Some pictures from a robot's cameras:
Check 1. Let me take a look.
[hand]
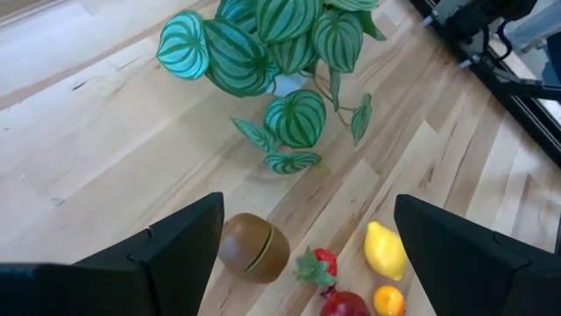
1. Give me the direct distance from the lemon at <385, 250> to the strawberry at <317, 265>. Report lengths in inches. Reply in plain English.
The distance from the lemon at <385, 250> to the strawberry at <317, 265> is 3.1 inches.
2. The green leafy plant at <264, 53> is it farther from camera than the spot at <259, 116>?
nope
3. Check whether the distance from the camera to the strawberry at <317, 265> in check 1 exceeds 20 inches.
nope
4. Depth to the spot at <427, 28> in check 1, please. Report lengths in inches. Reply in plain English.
Measured from the camera, the spot at <427, 28> in check 1 is 20.5 inches away.
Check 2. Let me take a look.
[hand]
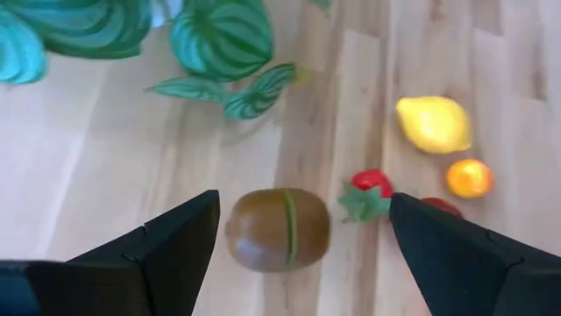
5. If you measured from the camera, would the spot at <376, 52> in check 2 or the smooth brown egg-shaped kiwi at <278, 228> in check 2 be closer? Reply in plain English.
Comparing the spot at <376, 52> in check 2 with the smooth brown egg-shaped kiwi at <278, 228> in check 2, the nearer to the camera is the smooth brown egg-shaped kiwi at <278, 228> in check 2.
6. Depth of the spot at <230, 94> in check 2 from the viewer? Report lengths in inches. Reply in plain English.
The spot at <230, 94> in check 2 has a depth from the camera of 6.8 inches.
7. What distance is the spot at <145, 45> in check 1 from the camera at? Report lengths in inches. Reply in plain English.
The camera is separated from the spot at <145, 45> in check 1 by 11.5 inches.
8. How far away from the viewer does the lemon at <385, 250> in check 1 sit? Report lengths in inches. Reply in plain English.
The distance between the camera and the lemon at <385, 250> in check 1 comes out to 11.6 inches.
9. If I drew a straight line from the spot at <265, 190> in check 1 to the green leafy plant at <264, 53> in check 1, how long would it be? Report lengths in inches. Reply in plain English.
The vector from the spot at <265, 190> in check 1 to the green leafy plant at <264, 53> in check 1 has a length of 5.4 inches.
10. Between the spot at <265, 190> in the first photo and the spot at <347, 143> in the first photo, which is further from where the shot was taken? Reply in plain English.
As for the spot at <347, 143> in the first photo and the spot at <265, 190> in the first photo, the farther away is the spot at <347, 143> in the first photo.
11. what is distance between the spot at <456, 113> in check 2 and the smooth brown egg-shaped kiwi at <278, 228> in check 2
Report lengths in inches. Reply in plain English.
The distance separating the spot at <456, 113> in check 2 and the smooth brown egg-shaped kiwi at <278, 228> in check 2 is roughly 6.4 inches.
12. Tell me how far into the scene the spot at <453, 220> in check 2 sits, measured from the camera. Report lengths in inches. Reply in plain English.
The distance between the camera and the spot at <453, 220> in check 2 comes out to 3.1 inches.
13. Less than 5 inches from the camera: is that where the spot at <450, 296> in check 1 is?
yep
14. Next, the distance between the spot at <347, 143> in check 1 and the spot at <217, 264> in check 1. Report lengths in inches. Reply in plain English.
The direct distance between the spot at <347, 143> in check 1 and the spot at <217, 264> in check 1 works out to 8.3 inches.
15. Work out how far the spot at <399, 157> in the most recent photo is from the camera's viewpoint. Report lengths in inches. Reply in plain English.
The camera is separated from the spot at <399, 157> in the most recent photo by 9.4 inches.
